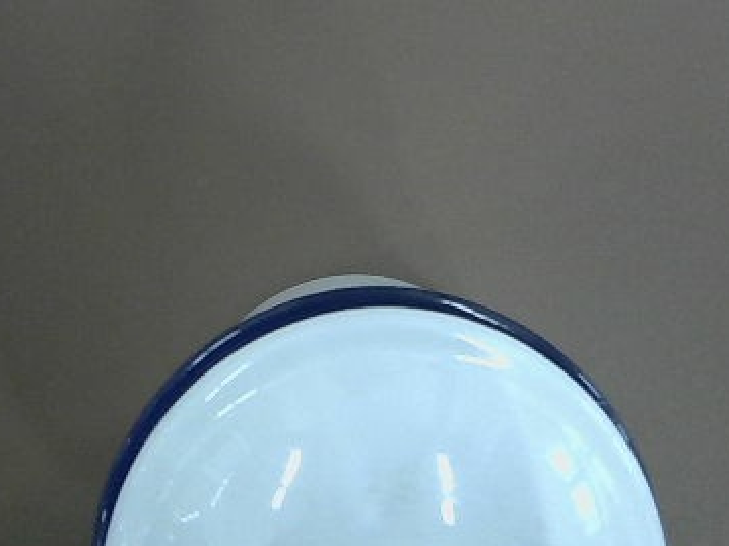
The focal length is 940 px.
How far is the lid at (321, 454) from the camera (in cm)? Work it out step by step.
Physical size ≈ 9.6 cm
Edges: (118, 454), (636, 454)
Size in pixels = 636 - 118 = 518 px
Distance from the camera = focal length · physical size / size in pixels = 940 · 9.6 / 518 = 17.4 cm
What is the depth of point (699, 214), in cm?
28.7
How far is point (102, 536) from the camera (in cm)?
17.3
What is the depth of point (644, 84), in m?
0.288
